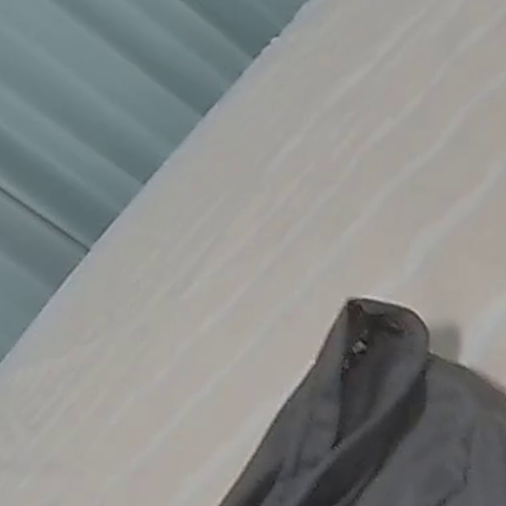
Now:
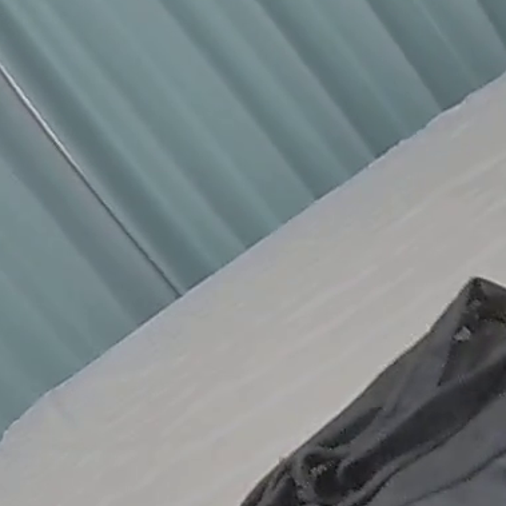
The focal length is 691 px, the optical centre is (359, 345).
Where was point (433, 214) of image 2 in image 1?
[312, 148]
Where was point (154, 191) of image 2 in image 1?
[34, 150]
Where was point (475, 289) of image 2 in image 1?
[356, 309]
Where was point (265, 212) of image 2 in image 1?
[153, 142]
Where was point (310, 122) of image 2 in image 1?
[177, 37]
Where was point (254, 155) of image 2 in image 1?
[127, 86]
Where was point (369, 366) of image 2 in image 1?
[269, 376]
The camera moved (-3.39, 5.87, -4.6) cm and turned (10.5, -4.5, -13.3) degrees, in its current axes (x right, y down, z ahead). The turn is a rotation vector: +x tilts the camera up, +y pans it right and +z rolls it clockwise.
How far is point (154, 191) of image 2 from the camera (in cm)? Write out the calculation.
In image 1: (34, 150)
Lens distortion: too large to triangulate
Depth ~ 163.7 cm
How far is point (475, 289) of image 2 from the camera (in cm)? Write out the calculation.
In image 1: (356, 309)
Lens distortion: small
Without the rotation = (356, 309) rotated by (-10.5, 4.5, 13.3) degrees = (404, 442)
Disparity in y = 442 - 289 = 153 px
Pixels from centre = 442 - 345 = 97 px
Depth = (focal length * move down - pixels from centre * move ahead) / disparity = (691 * 5.87 - 97 * (-4.6)) / 153 = (4056.17 - (-446.2)) / 153 = 4502.37 / 153 = 29.4 cm
